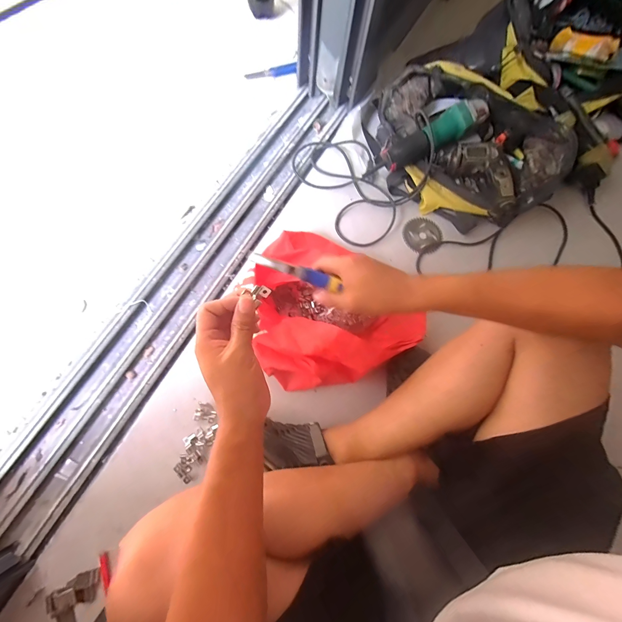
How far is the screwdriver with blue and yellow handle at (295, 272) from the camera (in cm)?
35.6
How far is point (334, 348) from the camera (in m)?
0.499
